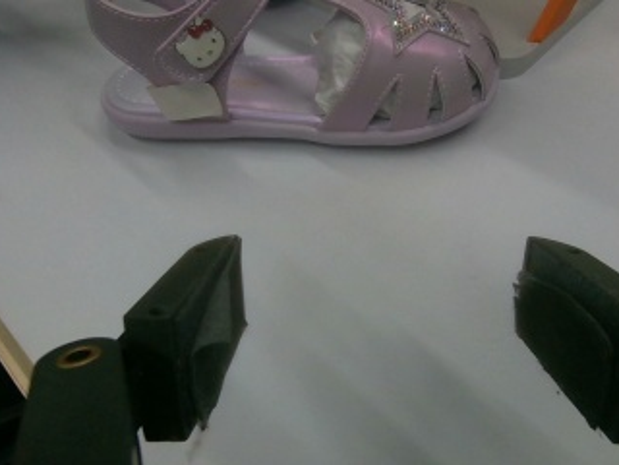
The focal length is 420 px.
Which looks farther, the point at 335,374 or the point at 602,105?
the point at 602,105

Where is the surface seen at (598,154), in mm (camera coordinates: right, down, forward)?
(131, -36, 180)

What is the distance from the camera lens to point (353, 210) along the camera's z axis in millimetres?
164

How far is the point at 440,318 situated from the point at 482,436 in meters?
0.036

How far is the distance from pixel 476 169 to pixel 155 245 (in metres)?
0.133

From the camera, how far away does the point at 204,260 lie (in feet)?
0.273

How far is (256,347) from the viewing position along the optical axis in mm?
131

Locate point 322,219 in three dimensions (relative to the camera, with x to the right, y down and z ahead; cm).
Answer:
(0.5, -0.5, 16.1)

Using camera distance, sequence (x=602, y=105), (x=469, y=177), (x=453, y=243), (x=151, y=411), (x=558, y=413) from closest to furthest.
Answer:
(x=151, y=411)
(x=558, y=413)
(x=453, y=243)
(x=469, y=177)
(x=602, y=105)

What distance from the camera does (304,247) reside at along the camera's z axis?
0.506 feet

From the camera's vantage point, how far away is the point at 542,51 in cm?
22.7

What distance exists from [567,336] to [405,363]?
2.27 inches

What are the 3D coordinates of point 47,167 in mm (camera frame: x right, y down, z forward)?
(-110, -27, 185)

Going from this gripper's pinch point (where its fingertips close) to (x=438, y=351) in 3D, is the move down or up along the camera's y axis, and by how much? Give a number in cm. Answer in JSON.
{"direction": "down", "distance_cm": 3.0}

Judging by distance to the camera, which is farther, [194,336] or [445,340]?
[445,340]

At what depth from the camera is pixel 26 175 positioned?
183 millimetres

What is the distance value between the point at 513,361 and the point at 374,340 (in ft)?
0.142

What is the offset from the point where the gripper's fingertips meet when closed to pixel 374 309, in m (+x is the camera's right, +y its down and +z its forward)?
(0.004, 0.019, 0.026)

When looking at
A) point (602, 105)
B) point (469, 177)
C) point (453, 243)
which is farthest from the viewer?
point (602, 105)

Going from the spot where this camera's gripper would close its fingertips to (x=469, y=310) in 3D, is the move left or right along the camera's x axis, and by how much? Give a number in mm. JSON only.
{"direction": "right", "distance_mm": 35}

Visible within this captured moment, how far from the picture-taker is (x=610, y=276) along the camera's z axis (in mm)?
71

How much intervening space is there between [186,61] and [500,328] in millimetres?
142

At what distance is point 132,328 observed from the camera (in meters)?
0.066

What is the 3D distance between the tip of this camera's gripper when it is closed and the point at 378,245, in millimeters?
43

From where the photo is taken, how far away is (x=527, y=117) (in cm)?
19.7

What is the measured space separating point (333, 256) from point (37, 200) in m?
0.119

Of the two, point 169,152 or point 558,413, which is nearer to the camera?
point 558,413
